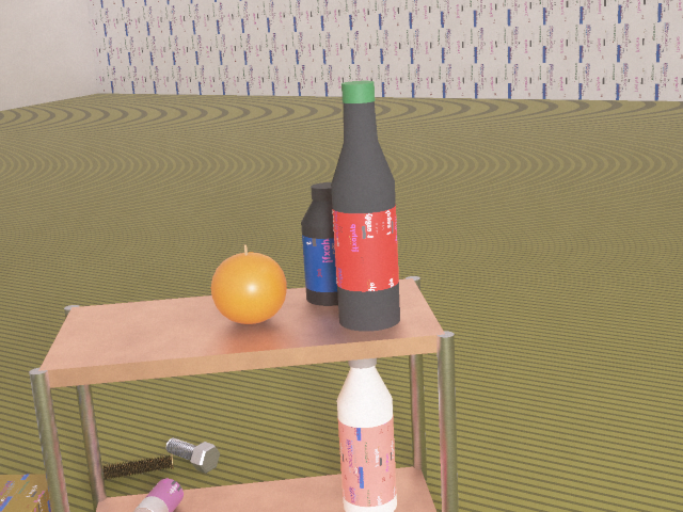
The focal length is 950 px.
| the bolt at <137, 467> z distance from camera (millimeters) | 1150 |
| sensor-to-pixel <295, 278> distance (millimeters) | 1904 |
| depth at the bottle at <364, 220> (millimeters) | 872 |
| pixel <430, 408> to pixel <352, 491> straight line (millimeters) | 316 |
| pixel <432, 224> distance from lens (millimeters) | 2255 |
